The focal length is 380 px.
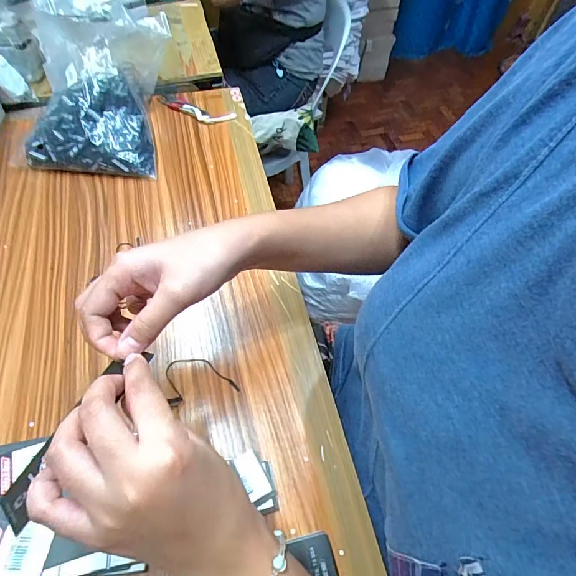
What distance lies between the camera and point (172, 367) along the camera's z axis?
38.2cm

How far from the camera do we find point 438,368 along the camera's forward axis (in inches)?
8.41

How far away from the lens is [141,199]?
1.637ft

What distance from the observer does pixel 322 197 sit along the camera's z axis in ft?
3.50

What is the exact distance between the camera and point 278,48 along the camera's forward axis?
95.4cm

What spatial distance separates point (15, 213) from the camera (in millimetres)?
472

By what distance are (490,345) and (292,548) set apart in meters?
0.23

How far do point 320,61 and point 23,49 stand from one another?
71.8 centimetres

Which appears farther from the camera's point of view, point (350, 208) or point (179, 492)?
point (350, 208)

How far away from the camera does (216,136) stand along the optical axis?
568mm

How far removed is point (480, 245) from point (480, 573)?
0.15 metres

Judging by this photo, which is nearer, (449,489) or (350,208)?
(449,489)

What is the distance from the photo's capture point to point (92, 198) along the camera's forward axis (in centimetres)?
49.6

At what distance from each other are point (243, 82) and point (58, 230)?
687mm

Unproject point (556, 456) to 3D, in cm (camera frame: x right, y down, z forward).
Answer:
(10.6, 6.7, 15.3)

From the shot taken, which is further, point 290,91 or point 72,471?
point 290,91

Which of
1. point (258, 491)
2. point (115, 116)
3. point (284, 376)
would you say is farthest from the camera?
point (115, 116)

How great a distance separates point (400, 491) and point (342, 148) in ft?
6.44

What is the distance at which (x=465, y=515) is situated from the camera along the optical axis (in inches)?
7.03

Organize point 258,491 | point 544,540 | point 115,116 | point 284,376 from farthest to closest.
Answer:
1. point 115,116
2. point 284,376
3. point 258,491
4. point 544,540

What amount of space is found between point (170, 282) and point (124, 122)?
1.211 feet

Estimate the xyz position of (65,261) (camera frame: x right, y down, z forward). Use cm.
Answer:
(-26.0, -3.1, 44.0)

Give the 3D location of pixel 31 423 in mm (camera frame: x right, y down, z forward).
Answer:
(-236, 124, 349)
